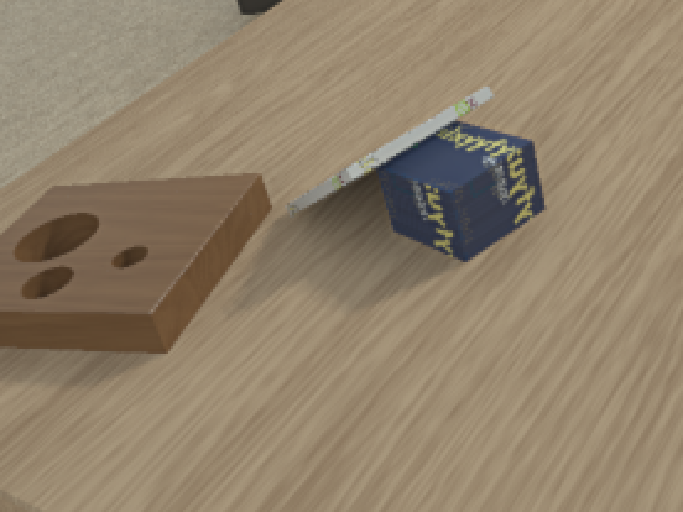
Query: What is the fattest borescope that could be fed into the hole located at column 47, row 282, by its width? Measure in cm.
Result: Around 3.0cm
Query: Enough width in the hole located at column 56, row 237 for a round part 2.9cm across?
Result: Yep
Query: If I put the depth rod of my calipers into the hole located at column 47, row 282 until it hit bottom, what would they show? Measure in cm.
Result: Around 1.3cm
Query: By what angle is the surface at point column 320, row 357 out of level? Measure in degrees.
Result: Around 0 degrees
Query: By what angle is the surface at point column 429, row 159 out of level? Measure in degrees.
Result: Around 0 degrees
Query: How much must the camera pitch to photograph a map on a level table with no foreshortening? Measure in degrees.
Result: Around 59 degrees
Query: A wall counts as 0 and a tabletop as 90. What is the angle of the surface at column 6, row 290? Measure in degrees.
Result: Around 90 degrees
